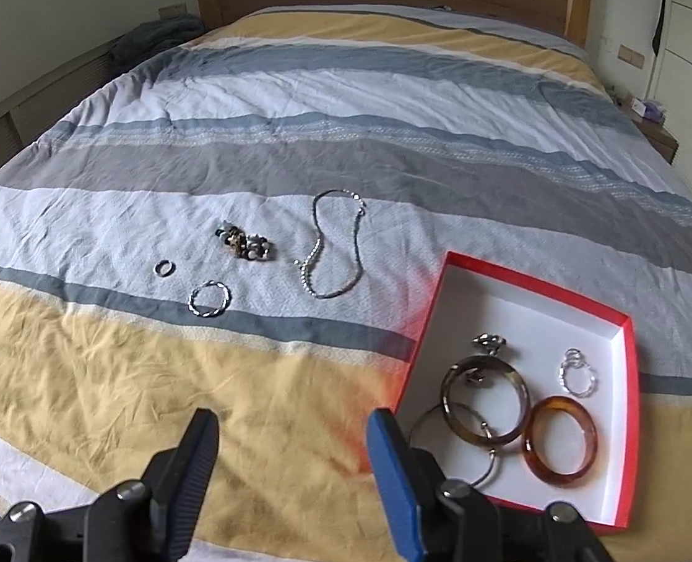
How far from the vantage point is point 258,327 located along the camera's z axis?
1.053ft

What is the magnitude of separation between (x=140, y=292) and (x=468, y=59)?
1185 mm

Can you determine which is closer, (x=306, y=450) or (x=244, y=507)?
(x=244, y=507)

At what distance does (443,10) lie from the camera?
4.220ft

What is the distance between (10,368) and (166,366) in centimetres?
19.1

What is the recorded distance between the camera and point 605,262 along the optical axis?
1.283ft

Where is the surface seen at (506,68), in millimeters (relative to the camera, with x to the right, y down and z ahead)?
(535, -686, 1011)

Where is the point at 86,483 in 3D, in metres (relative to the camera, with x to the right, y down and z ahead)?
(-0.197, 0.155, 0.212)

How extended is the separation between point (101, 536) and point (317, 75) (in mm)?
955

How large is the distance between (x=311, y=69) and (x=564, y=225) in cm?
73.0

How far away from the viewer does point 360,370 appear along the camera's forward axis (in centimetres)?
29.0

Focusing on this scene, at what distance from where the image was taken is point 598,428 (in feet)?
0.854

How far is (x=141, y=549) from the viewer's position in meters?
0.051

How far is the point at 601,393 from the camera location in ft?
0.928

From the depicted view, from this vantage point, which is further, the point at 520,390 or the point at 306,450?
the point at 520,390

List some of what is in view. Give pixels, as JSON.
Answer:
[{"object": "brown bangle", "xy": [484, 400]}, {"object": "bead bracelet", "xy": [244, 245]}, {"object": "red box", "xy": [622, 415]}, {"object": "silver chain", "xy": [333, 255]}, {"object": "small ring", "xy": [164, 268]}, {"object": "twisted silver hoop", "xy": [209, 298]}]

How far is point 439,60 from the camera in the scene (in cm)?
99.2
